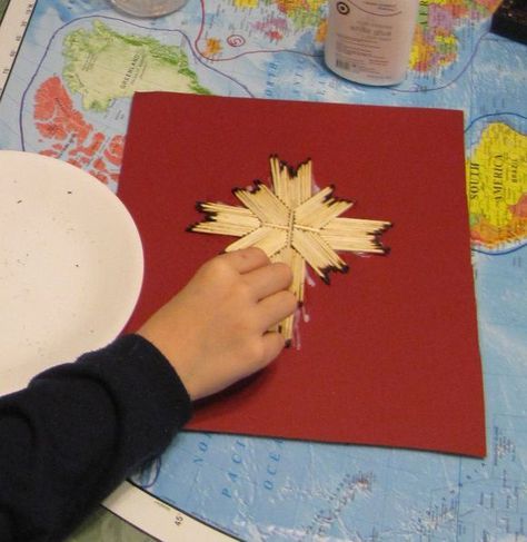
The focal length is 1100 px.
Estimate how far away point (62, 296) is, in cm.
66.2
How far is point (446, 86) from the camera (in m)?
0.756
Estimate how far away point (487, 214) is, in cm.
70.4
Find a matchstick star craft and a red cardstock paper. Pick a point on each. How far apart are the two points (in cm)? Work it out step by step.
Matchstick star craft: at (292, 225), depth ~ 69.4 cm
Red cardstock paper: at (369, 309), depth ~ 66.3 cm
Difference in the image plane ~ 6.9 cm
Depth difference = 69.4 - 66.3 = 3.1 cm
Distance = sqrt(difference in the image plane**2 + depth difference**2) = sqrt(6.9**2 + 3.1**2) = 7.6 cm
